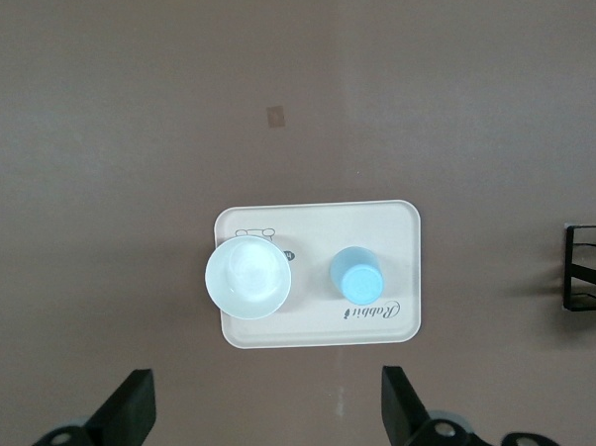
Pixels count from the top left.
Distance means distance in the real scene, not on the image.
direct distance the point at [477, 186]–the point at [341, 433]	44.4 cm
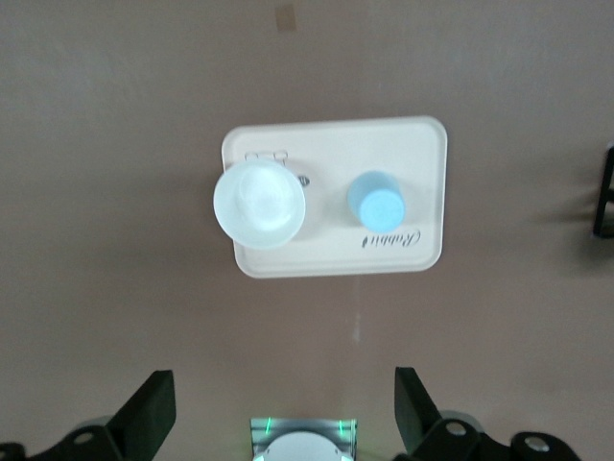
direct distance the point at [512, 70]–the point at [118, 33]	50.8 cm
